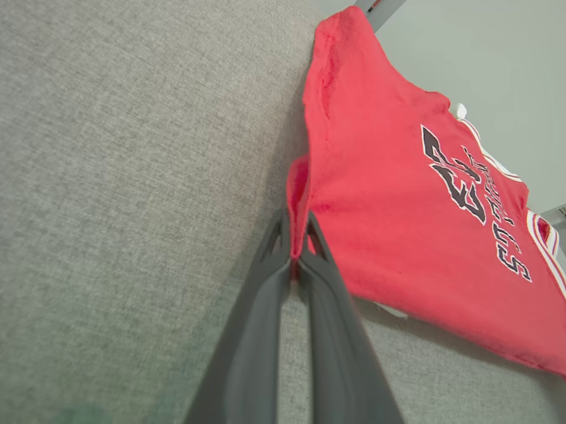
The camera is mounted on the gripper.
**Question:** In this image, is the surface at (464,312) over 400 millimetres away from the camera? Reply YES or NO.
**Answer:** NO.

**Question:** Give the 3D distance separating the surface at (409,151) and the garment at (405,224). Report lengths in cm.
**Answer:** 8.1 centimetres.

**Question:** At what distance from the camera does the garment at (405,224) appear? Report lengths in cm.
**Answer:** 18.3 centimetres.

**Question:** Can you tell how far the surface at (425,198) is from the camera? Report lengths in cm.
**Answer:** 20.9 centimetres.

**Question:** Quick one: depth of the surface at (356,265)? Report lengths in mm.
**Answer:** 136 millimetres.

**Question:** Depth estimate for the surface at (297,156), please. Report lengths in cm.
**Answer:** 15.9 centimetres.

